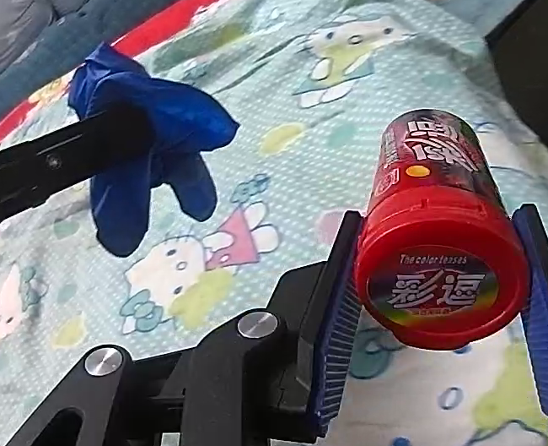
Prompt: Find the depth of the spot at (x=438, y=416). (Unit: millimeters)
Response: 182 mm

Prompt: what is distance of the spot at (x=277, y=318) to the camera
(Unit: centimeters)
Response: 8.8 cm

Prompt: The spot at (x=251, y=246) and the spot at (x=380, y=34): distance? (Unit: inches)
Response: 7.5 in

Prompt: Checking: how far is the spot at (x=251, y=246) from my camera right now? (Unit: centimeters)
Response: 30.1 cm

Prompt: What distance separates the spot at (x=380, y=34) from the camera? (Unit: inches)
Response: 14.4 in

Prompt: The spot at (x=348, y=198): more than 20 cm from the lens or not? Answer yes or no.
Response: yes

